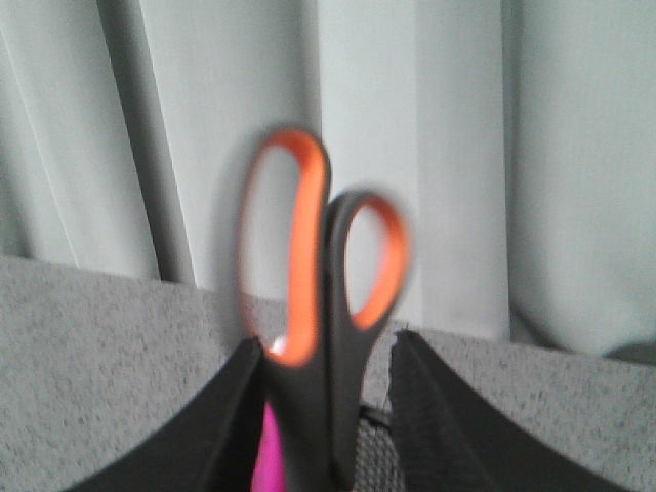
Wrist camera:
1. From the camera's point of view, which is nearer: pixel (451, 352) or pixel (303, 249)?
Pixel (303, 249)
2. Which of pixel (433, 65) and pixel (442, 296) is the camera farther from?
Pixel (442, 296)
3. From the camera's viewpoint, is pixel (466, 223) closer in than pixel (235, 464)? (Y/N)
N
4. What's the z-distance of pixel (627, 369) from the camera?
0.312m
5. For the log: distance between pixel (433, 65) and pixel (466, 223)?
0.101m
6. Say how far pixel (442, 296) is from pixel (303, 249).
0.227m
